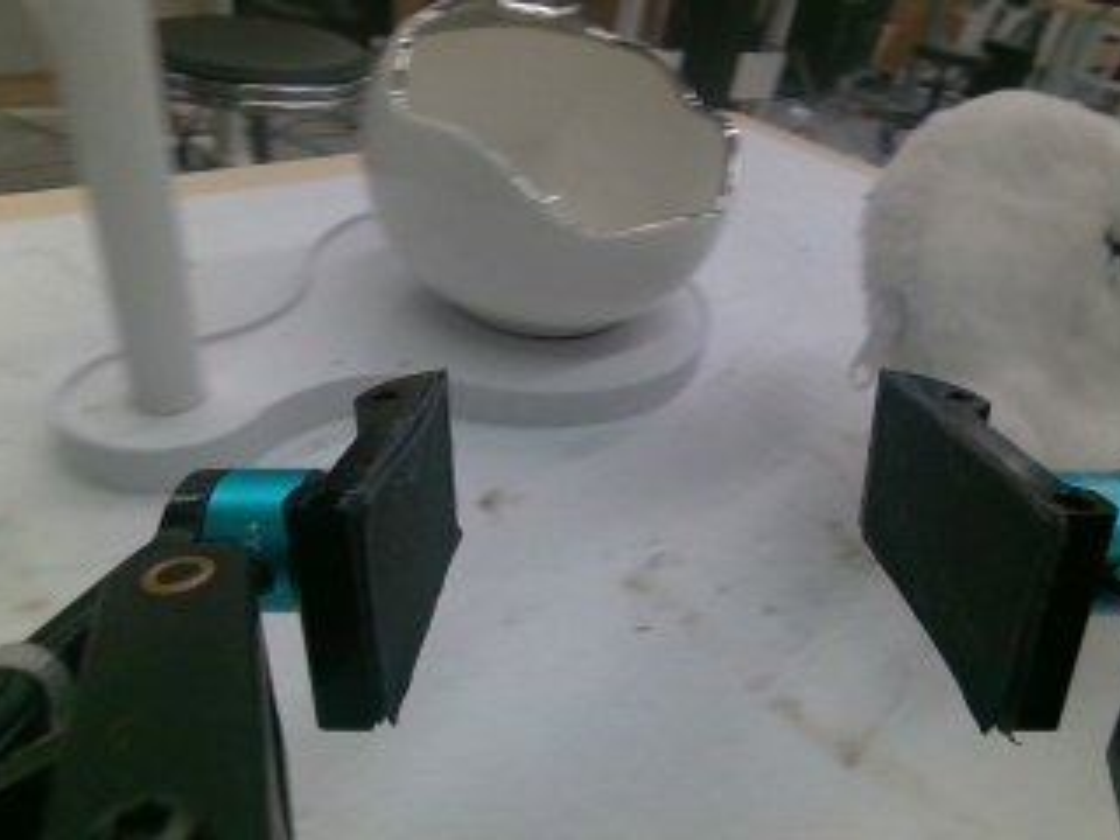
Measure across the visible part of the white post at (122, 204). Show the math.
Physical size ~ 2.0 cm
Opposite edges: (92, 211), (174, 193)
Size in pixels = sqrt((174 - 92)**2 + (211 - 193)**2) = 84 px
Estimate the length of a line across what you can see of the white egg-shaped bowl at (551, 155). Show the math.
Physical size ~ 12.1 cm
Opposite edges: (371, 94), (704, 250)
Size in pixels = sqrt((704 - 371)**2 + (250 - 94)**2) = 368 px
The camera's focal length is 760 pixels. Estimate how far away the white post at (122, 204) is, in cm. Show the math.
Depth = focal length * physical size / size in pixels = 760 * 2.0 / 84 = 18.1 cm
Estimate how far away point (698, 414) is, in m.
0.293
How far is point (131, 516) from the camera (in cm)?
20.5
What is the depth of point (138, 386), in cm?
21.6
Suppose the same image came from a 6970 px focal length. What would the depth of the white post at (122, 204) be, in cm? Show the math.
Depth = focal length * physical size / size in pixels = 6970 * 2.0 / 84 = 166.0 cm
